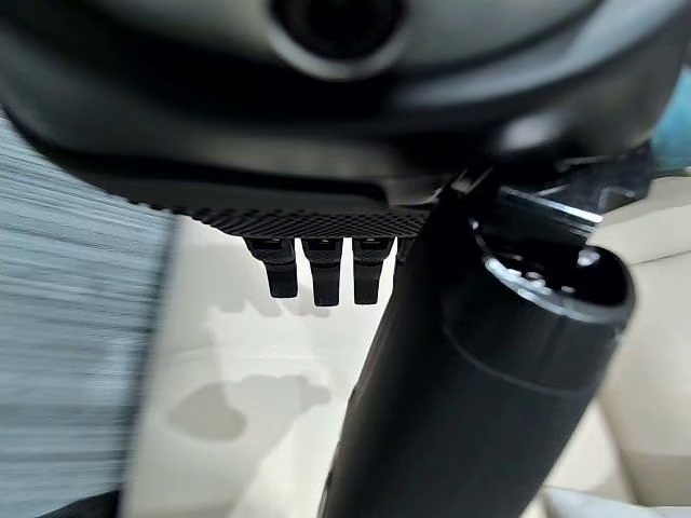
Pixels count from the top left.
Question: Verify: the spot at (368, 426) has smaller depth from the camera than the spot at (553, 226). Write 1 for yes and 0 for no.
Answer: 0

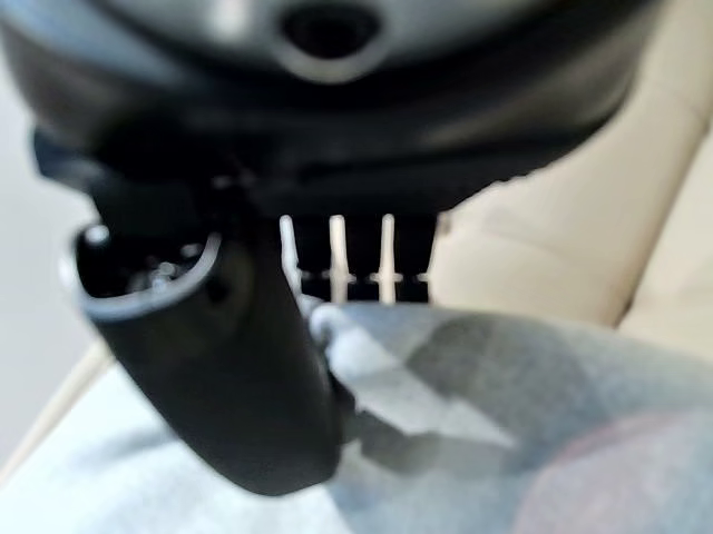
Question: Verify: the spot at (686, 406) has smaller depth from the camera than the spot at (616, 125). Write 1 for yes and 0 for no.
Answer: 1

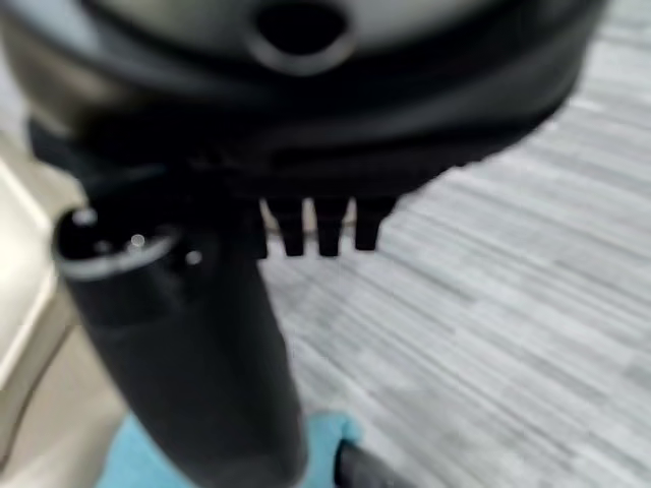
Question: Verify: the spot at (472, 172) has smaller depth from the camera than the spot at (575, 381). Write 1 for yes and 0 for no.
Answer: 0

